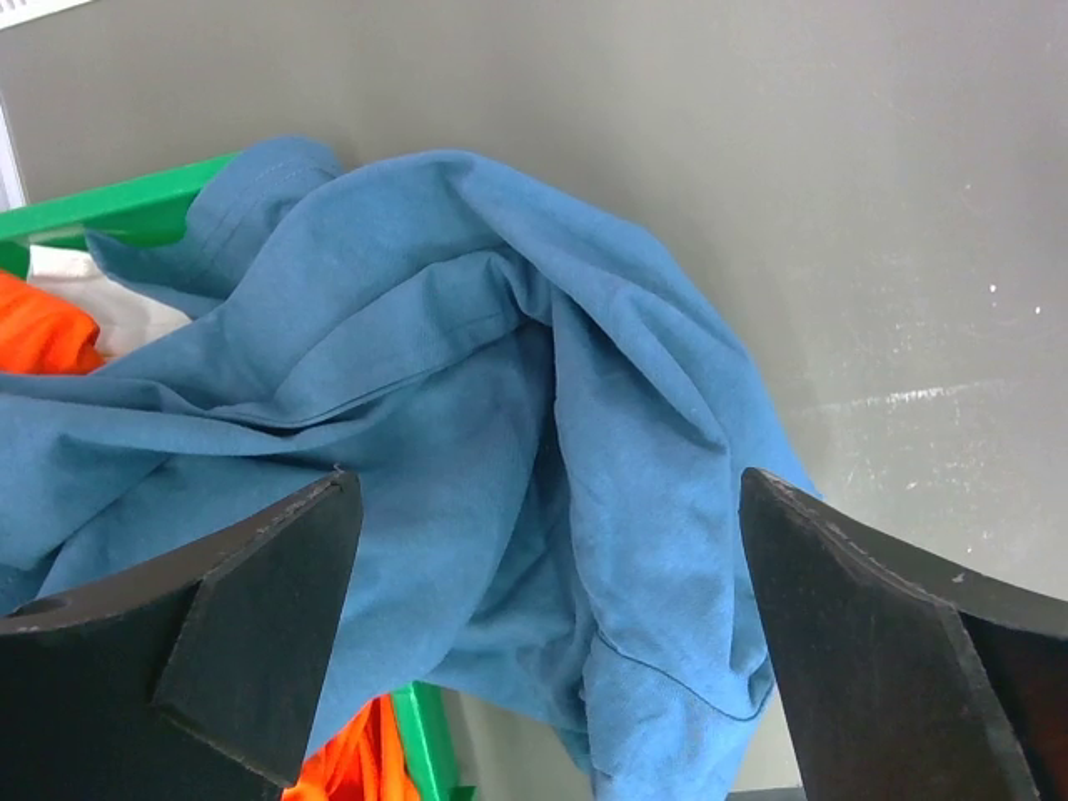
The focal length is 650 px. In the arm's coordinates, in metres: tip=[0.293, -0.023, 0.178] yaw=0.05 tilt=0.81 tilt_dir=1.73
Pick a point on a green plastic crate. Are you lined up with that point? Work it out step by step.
Green plastic crate: at (136, 199)
Going straight down, the gripper lands at: (575, 442)
Error right in the picture ≈ -0.177 m
Error up in the picture ≈ 0.095 m
Picture right, in the arm's axes = (cos(yaw), sin(yaw)) = (cos(0.05), sin(0.05)) = (0.999, 0.050)
Picture up, in the arm's axes = (-sin(yaw), cos(yaw)) = (-0.050, 0.999)
Move = error right * picture right + error up * picture up = -0.177 * (0.999, 0.050) + 0.095 * (-0.050, 0.999) = (-0.182, 0.086) m
New position = tip + move = (0.293, -0.023) + (-0.182, 0.086) = (0.111, 0.063) m
Distance to move = sqrt((-0.182)^2 + 0.086^2) = 0.201 m
Lined up (within 0.02 m)? 0.201 >= 0.02, so no
